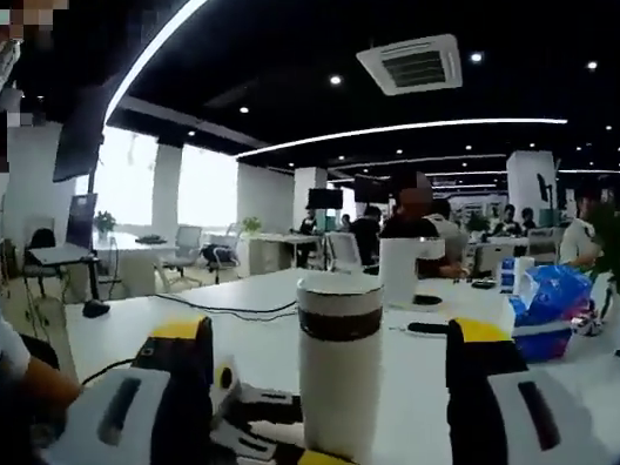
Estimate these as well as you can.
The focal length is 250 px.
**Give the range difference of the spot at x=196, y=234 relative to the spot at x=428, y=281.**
About 2.56 meters.

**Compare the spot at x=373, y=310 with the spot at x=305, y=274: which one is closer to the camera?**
The spot at x=373, y=310.

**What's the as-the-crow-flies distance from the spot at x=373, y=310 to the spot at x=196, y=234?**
About 3.87 meters.

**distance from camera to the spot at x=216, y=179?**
About 5.57 meters.

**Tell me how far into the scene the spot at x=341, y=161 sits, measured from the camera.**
About 5.97 meters.

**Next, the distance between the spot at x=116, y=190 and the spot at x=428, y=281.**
About 4.91 meters.

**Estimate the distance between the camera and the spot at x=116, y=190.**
About 3.51 meters.

